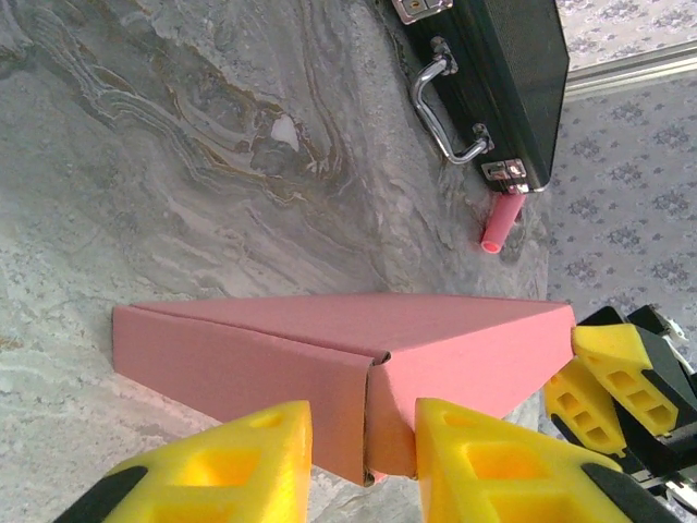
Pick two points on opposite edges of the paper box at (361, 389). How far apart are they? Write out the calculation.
Real span ≈ 15.0 cm
Opposite edges: (153, 389), (538, 389)
Apparent span = 538 - 153 = 385 px
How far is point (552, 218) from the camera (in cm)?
80.6
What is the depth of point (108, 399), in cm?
17.2
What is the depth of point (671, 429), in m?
0.214
